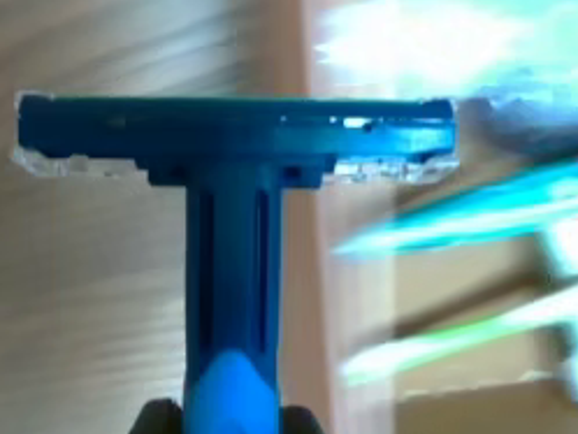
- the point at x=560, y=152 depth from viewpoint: 24.9cm
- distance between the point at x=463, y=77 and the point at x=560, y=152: 4.6cm
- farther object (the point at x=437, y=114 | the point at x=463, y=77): the point at x=463, y=77
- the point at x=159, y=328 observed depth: 27.2cm
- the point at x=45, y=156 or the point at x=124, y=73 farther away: the point at x=124, y=73
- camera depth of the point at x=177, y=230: 26.4cm
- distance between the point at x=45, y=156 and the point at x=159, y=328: 20.2cm
